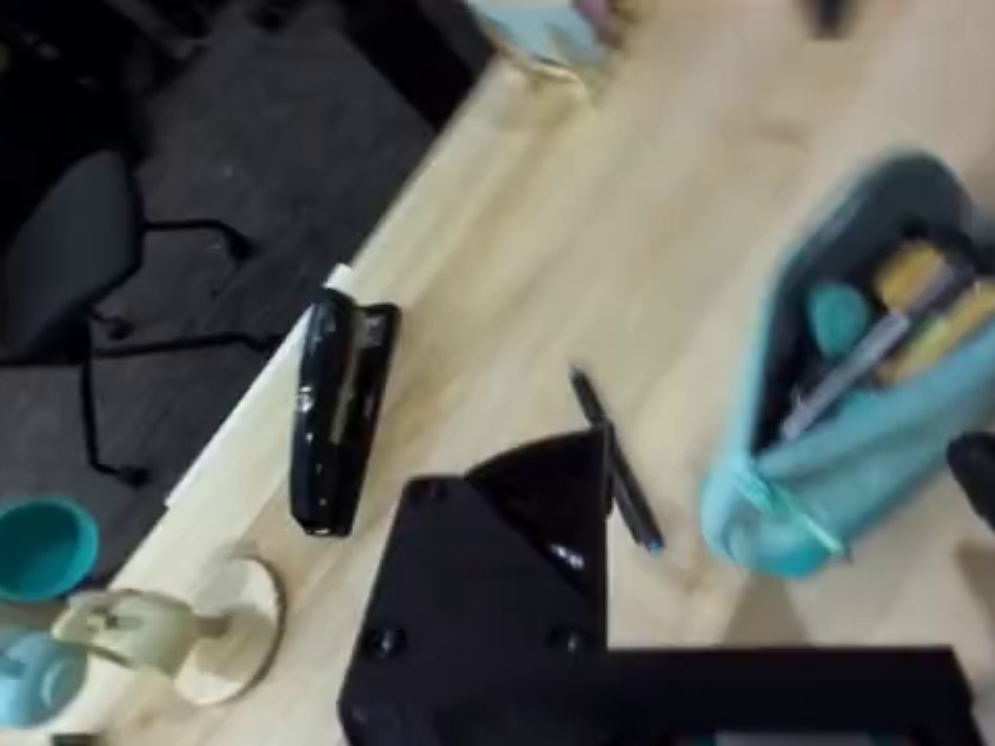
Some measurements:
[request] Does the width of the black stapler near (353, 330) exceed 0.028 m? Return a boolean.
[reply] True
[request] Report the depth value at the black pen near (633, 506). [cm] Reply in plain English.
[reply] The depth of the black pen near (633, 506) is 45 cm.
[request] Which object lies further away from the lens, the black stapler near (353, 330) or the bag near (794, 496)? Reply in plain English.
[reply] Depth comparison of the black stapler near (353, 330) and the bag near (794, 496): the farther is the black stapler.
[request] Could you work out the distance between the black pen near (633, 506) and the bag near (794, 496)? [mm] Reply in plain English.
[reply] The estimated distance from the bag near (794, 496) to the black pen near (633, 506) is 107 mm.
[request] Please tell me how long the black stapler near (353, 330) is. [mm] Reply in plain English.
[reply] The estimated length of the black stapler near (353, 330) is 171 mm.
